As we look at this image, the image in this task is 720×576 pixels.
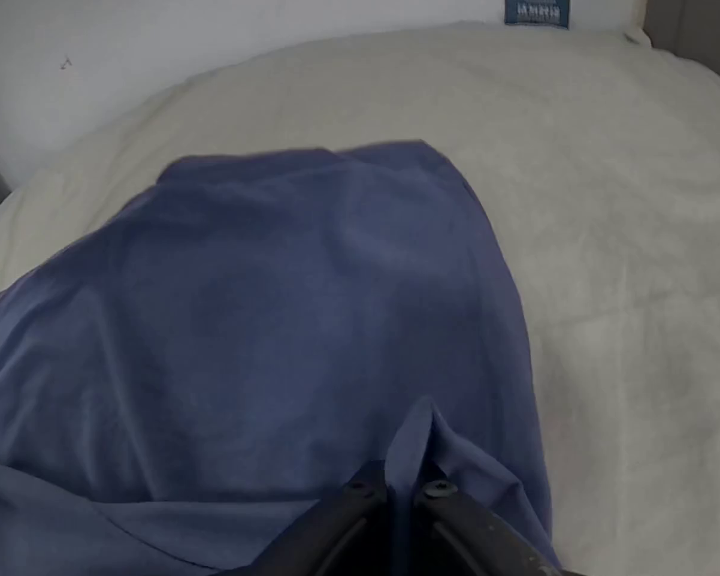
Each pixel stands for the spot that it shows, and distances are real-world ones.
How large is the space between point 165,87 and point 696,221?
1.100m

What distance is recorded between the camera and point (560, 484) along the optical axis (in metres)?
0.092

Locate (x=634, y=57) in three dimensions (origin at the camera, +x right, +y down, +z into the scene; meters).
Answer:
(0.442, -0.415, 0.362)

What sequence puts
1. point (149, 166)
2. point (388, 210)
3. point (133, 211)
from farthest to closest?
point (149, 166) > point (133, 211) > point (388, 210)

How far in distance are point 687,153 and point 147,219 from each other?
0.412 metres

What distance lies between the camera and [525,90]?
10.86 inches

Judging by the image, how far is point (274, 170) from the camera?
19.1cm

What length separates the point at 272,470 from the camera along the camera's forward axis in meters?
0.114

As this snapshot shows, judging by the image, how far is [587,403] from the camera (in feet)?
0.347

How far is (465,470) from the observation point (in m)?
0.096

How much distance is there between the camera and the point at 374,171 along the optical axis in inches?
7.07

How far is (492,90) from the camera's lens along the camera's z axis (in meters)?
0.281

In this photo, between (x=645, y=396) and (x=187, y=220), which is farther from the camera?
(x=187, y=220)

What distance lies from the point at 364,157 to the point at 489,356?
0.136m

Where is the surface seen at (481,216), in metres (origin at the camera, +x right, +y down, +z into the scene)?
(0.059, -0.036, 0.160)

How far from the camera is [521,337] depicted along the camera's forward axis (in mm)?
121

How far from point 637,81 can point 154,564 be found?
60.9 centimetres

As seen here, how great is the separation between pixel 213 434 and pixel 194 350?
0.136 feet

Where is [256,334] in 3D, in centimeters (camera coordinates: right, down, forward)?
(-4.6, 2.0, 14.6)

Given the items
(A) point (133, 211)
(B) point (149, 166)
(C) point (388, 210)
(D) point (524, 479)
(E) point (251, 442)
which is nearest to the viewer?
(D) point (524, 479)

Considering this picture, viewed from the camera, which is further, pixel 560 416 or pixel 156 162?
pixel 156 162

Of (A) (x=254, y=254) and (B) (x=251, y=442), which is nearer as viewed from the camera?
(B) (x=251, y=442)
